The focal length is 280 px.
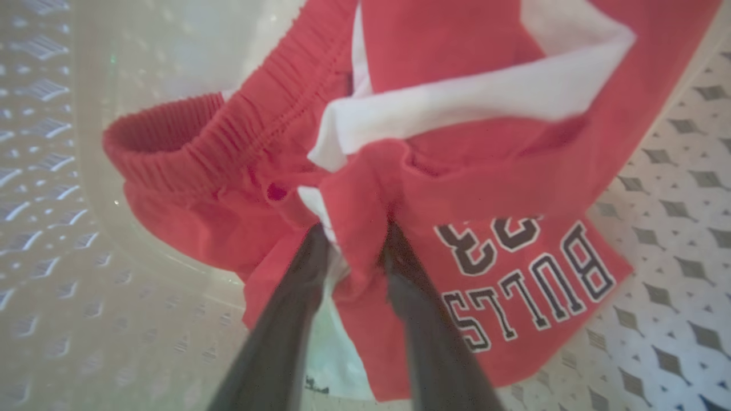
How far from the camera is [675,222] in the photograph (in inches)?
3.63

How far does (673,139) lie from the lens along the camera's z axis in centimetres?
9.6

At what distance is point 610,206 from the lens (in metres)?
0.111

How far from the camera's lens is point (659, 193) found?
97 mm

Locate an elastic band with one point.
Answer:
(171,148)
